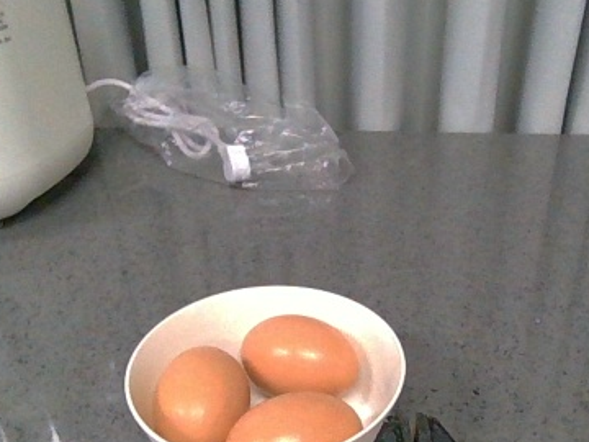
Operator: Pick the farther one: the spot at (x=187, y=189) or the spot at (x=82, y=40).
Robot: spot at (x=82, y=40)
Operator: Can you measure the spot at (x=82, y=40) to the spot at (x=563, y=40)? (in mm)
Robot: 468
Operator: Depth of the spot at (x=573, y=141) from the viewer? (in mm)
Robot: 640
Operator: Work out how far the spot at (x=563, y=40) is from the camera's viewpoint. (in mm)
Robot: 634
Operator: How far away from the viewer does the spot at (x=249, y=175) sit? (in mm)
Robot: 559
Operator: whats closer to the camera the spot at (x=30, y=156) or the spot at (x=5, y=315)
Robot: spot at (x=5, y=315)
